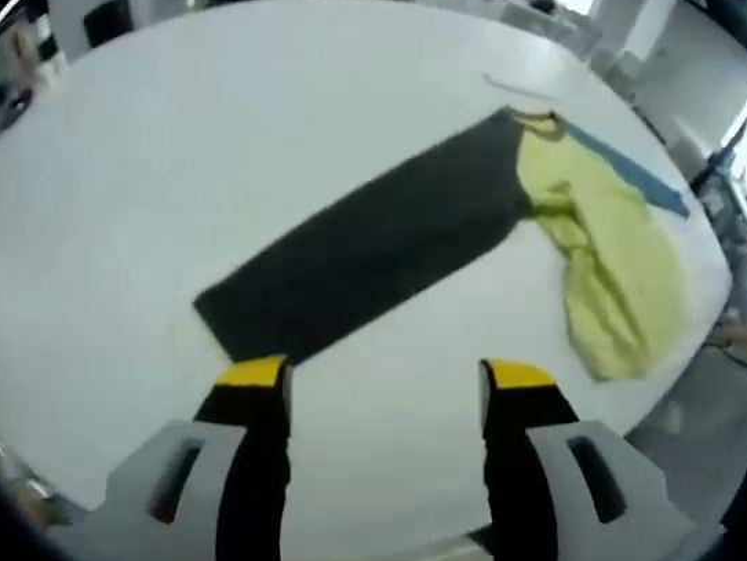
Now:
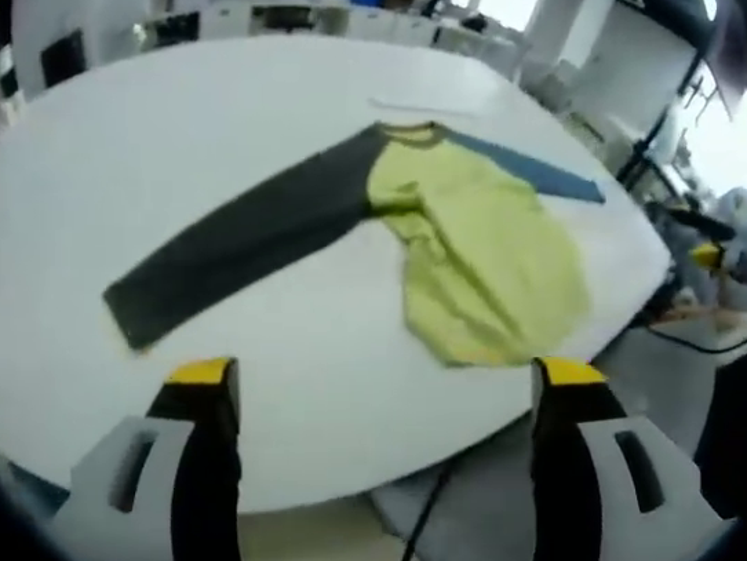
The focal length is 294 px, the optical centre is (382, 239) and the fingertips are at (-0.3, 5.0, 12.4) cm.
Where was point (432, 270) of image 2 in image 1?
[590, 282]
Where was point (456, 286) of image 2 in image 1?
[605, 298]
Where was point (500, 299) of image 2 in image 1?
[634, 314]
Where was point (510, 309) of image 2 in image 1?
[640, 325]
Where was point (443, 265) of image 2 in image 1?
[592, 276]
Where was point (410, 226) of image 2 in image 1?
[564, 231]
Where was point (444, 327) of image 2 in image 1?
[598, 341]
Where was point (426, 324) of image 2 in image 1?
[586, 339]
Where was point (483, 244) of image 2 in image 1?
[618, 255]
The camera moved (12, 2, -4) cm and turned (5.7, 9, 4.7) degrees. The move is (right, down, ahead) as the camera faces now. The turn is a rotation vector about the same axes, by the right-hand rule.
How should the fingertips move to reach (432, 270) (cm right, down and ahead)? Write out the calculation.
Match in image 1: (590, 282)
Lens distortion: too large to triangulate
Depth ≈ 31.0 cm
Right of the camera = (x - centre x) × depth / focal length = (432 - 382) × 31.0 / 294 = 5.3 cm
Down from the camera = (y - centre y) × depth / focal length = (270 - 239) × 31.0 / 294 = 3.3 cm
Offset = (right, down, depth) - fingertips = (5.3, 3.3, 31.0) - (-0.3, 5.0, 12.4) = (5.6, -1.7, 18.6) cm
Between the fingers? no
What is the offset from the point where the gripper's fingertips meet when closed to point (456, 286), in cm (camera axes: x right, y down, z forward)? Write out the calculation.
Match in image 1: (605, 298)
Lens distortion: too large to triangulate
Depth ≈ 30.6 cm
Right of the camera ≈ 8.0 cm
Down from the camera ≈ 5.0 cm
Offset = (right, down, depth) - fingertips = (8.0, 5.0, 30.6) - (-0.3, 5.0, 12.4) = (8.3, 0.0, 18.2) cm
Between the fingers? no
